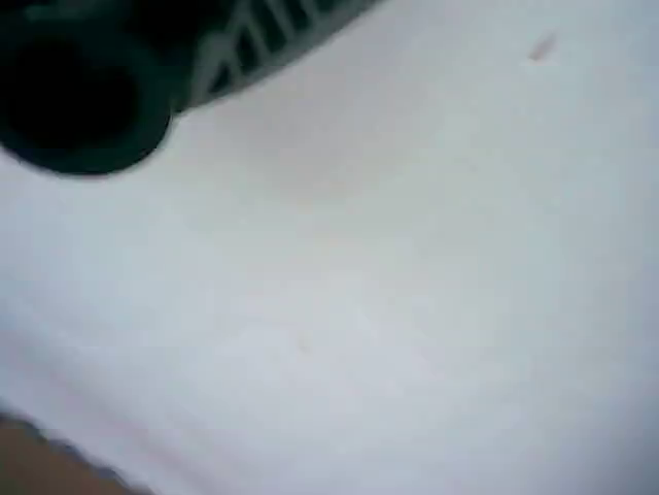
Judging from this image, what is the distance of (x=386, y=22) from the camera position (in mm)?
117

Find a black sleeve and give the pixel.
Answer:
[71, 97]
